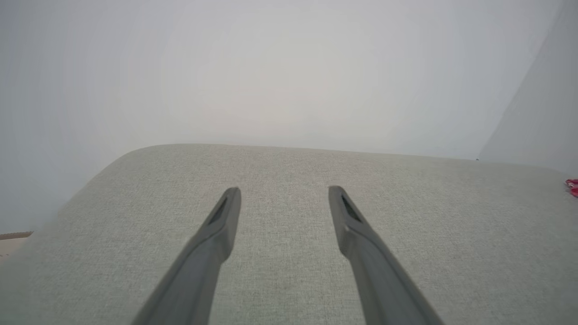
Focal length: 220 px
- the spot at <443, 47> minus the spot at <473, 177> depth: 14.1 cm
- spatial distance the spot at <165, 125> to the white wall at <289, 67>: 36.1 cm
- the white wall at <289, 67> z-depth: 53.2 cm
- the spot at <367, 94> distance from lens: 57.8 cm
- depth of the spot at <165, 125>: 59.2 cm
- the spot at <392, 237> observed depth: 25.7 cm
- camera range gap the spot at <121, 207> over the spot at <298, 272>: 6.7 cm
